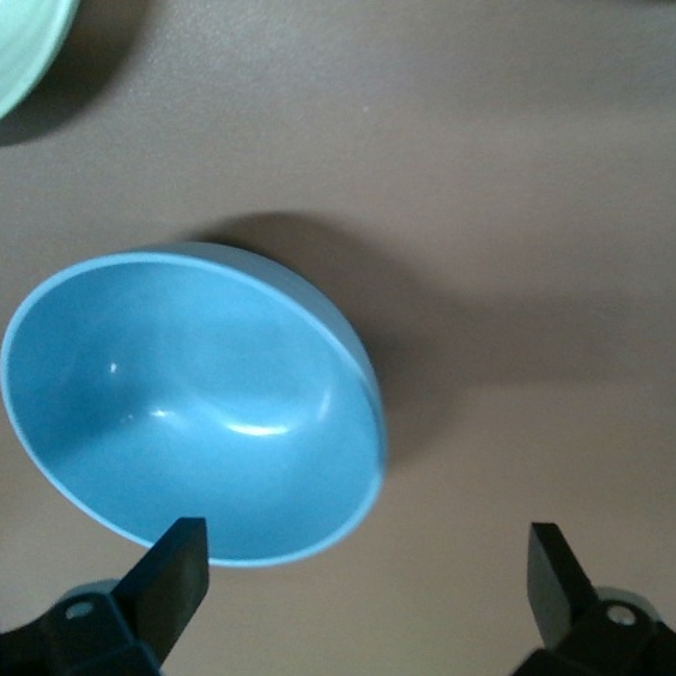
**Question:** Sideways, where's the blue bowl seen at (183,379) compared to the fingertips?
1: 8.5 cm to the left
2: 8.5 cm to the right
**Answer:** 1

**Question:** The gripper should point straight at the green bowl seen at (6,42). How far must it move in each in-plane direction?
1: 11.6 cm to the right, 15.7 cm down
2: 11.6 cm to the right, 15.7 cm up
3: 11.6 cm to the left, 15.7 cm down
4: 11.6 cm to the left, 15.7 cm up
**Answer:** 4

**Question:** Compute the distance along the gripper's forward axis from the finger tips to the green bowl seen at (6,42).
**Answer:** 2.2 cm

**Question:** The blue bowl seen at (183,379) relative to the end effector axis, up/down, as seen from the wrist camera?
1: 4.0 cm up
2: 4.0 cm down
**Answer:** 1

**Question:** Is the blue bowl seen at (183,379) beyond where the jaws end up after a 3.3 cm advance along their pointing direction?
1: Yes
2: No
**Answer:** 1

